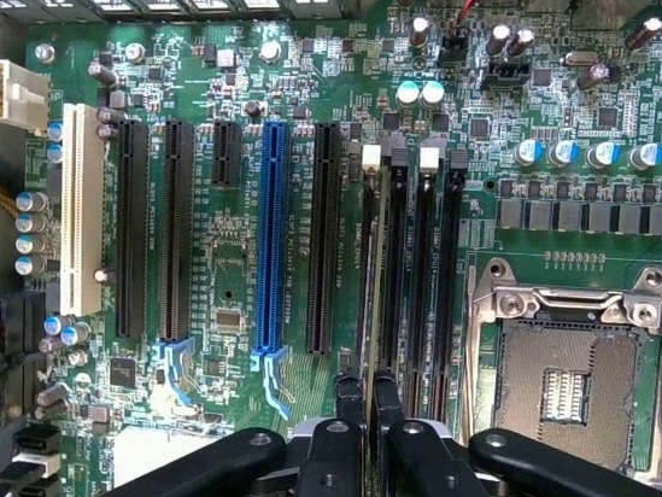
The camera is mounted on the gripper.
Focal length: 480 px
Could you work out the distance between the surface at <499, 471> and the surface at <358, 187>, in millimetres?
about 121 mm
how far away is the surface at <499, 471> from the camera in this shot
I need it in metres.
about 0.094 m
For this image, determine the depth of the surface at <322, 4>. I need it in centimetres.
about 17.8 cm
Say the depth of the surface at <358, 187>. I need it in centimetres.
about 19.1 cm
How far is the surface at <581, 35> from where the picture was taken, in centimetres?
about 17.8 cm
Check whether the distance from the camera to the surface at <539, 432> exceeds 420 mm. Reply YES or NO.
NO
